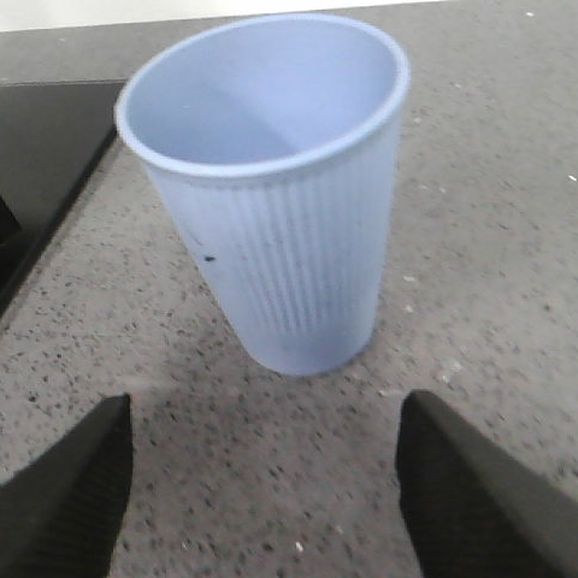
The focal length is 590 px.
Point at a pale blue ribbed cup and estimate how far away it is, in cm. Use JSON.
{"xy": [263, 123], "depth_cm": 21.4}
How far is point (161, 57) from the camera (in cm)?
18.8
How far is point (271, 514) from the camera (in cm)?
19.2
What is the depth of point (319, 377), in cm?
22.5
